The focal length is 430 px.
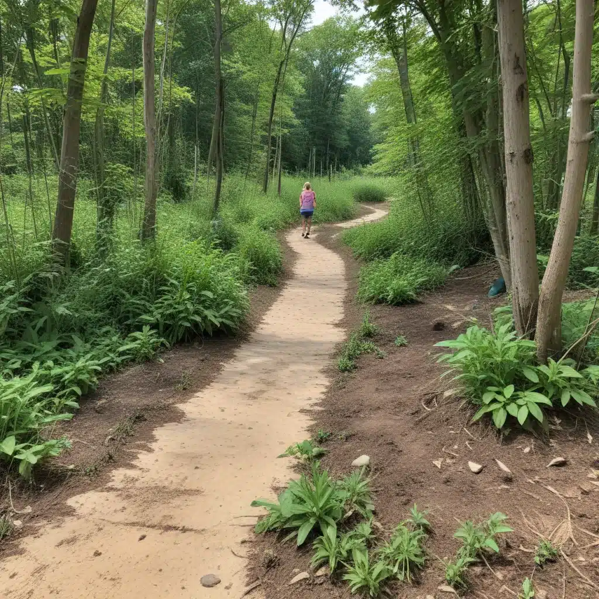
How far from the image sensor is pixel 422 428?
267 cm

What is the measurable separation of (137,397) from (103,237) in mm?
2694

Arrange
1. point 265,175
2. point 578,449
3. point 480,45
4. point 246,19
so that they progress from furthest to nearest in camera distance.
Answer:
point 265,175
point 246,19
point 480,45
point 578,449

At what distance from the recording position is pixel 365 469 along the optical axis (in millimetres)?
2271

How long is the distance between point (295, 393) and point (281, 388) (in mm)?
174

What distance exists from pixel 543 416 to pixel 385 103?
552 inches

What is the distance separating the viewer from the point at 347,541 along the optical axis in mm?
1759

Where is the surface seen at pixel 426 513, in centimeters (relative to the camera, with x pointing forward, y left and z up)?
(187, -56, -94)

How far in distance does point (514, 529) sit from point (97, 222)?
5.56 m

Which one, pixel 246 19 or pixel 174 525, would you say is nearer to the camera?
pixel 174 525

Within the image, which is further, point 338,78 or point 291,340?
point 338,78

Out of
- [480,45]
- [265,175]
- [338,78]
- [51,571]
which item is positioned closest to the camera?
[51,571]

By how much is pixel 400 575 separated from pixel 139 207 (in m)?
6.82

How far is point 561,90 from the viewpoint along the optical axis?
5062mm

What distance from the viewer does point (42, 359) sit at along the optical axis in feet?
11.8

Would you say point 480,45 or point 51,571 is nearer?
point 51,571

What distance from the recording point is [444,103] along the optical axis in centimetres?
702

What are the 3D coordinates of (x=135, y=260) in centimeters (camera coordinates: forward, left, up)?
(512, 197, 47)

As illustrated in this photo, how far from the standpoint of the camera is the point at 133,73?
6402 mm

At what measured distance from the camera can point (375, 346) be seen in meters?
4.57

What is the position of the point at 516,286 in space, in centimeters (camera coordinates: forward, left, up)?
(268, -137, 8)

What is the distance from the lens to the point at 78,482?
7.76 feet

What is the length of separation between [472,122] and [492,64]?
1.07m
